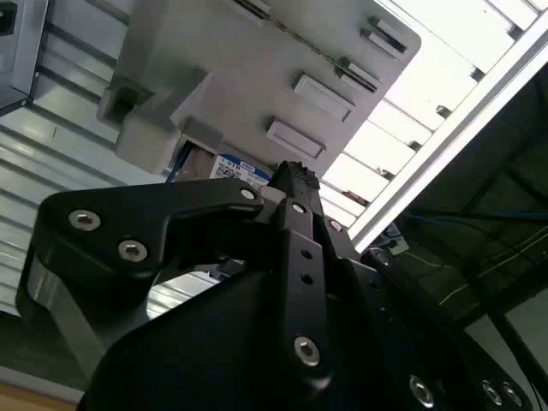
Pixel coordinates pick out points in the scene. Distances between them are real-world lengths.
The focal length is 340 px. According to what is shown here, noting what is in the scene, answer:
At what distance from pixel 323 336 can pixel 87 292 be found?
48 mm

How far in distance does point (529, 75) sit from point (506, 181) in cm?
113.7

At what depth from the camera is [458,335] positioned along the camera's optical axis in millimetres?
95

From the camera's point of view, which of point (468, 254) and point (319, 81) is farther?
point (468, 254)

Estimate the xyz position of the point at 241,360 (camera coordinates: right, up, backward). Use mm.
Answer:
(-6, -30, -65)

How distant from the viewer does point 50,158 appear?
35.4cm

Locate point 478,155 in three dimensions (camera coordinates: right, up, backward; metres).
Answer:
(0.739, 0.174, -1.209)

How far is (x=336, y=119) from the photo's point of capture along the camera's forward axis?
1.038 ft

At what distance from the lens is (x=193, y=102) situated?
302mm

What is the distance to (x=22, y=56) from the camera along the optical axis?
28.7 centimetres

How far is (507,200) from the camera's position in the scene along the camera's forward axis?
4.216ft

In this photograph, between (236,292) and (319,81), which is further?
(319,81)

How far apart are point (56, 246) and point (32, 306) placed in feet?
0.065

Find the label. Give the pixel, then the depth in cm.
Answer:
(240, 167), 30.9 cm

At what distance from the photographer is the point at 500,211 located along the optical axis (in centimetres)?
131.1

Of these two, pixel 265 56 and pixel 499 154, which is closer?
pixel 265 56

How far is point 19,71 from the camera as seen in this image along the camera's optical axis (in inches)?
11.59

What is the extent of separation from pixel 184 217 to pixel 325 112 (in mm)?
250
